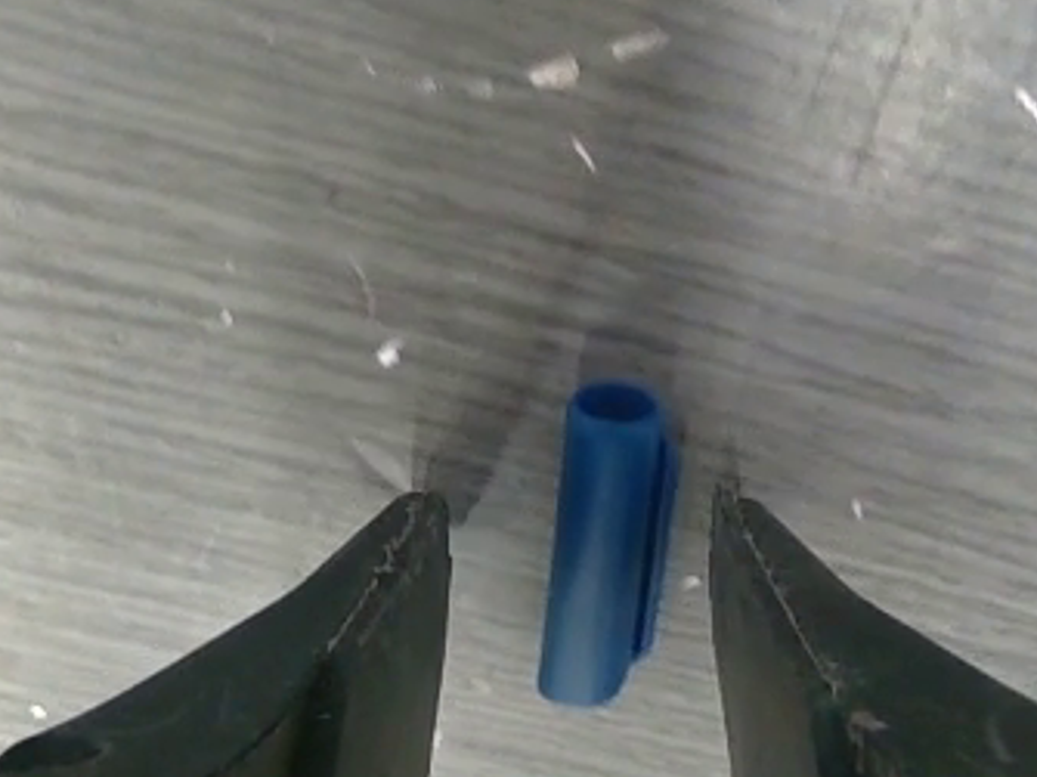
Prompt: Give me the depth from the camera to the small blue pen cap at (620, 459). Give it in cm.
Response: 14.0 centimeters.

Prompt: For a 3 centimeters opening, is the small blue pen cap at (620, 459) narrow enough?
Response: Yes.

